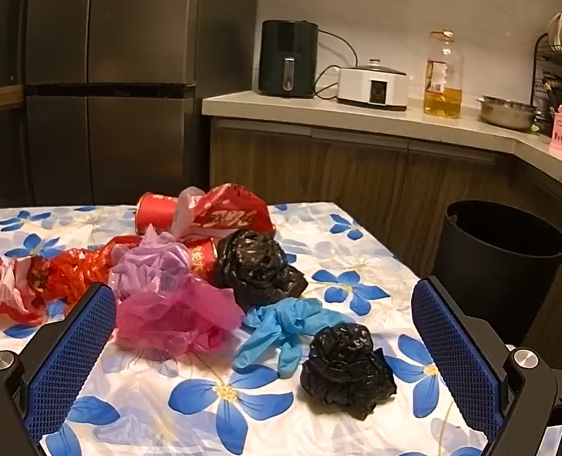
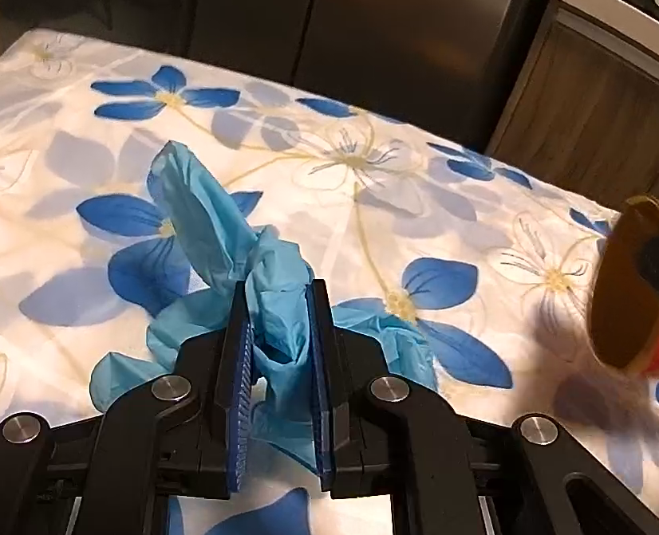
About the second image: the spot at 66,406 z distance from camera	14.1 cm.
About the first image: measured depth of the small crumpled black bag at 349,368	27.7 cm.
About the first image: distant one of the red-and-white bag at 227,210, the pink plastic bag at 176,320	The red-and-white bag.
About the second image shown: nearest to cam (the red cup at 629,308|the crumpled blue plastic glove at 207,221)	The crumpled blue plastic glove.
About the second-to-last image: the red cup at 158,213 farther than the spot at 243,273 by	15.0 cm.
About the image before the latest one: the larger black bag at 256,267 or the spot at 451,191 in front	The larger black bag at 256,267.
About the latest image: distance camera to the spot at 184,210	14.3 cm.
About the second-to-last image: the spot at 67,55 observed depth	93.7 cm.
